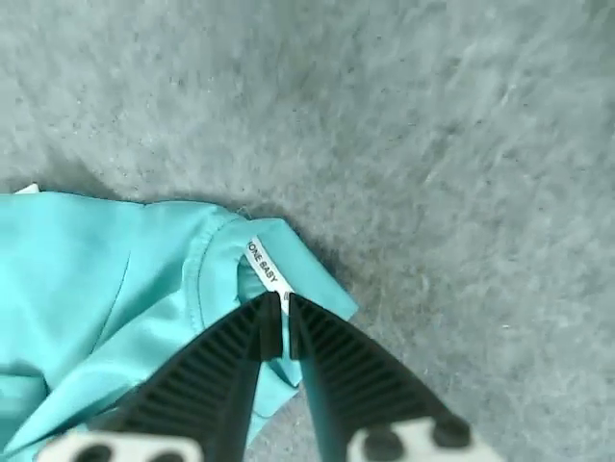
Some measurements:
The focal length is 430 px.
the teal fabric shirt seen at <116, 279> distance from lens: 22.3cm.
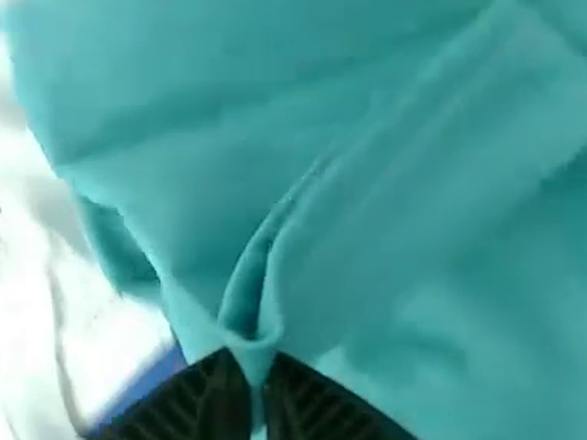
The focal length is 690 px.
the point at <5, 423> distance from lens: 20.4cm.
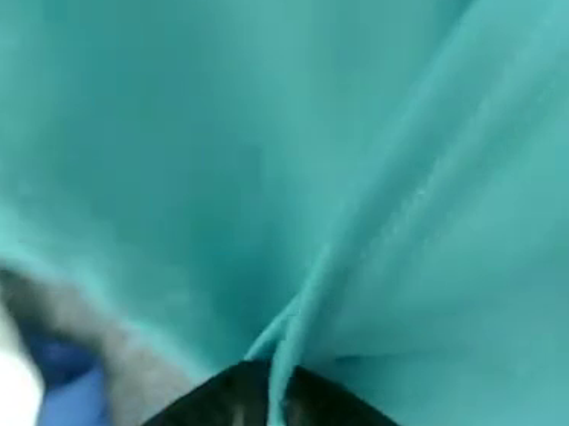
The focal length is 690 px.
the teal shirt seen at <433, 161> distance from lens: 12.0cm.
